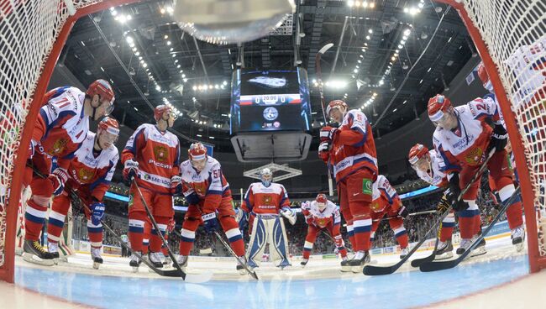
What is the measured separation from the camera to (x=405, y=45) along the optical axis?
12.8 meters

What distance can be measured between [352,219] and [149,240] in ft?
6.48

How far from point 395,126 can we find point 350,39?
960 centimetres

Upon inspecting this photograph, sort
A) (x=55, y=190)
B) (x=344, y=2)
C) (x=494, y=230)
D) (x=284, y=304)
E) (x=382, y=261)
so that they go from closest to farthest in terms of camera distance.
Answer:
1. (x=284, y=304)
2. (x=55, y=190)
3. (x=382, y=261)
4. (x=494, y=230)
5. (x=344, y=2)

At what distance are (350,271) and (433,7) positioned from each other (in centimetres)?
968

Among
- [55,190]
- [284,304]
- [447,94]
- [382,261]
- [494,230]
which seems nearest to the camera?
[284,304]

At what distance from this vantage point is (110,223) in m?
17.3

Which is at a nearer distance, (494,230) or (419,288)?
(419,288)

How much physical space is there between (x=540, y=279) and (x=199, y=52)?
12671mm

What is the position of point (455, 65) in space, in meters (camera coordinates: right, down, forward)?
(6.74, -3.30, 14.73)

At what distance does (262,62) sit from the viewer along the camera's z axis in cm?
1403

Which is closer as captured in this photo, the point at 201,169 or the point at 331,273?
the point at 331,273

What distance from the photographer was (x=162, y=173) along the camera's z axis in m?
3.86

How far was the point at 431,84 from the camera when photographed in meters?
16.1

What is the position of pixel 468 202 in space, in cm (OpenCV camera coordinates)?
(157, 39, 321)

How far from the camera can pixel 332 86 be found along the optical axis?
15.4 m

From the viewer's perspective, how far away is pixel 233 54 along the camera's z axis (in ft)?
45.5

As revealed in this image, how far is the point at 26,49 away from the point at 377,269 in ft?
7.11

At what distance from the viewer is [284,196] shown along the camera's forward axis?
612 cm

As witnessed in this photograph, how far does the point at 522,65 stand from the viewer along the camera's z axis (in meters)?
1.71

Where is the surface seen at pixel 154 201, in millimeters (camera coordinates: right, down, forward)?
(-1137, 446, 3822)

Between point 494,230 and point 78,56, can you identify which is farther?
point 78,56

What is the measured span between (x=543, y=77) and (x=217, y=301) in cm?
169
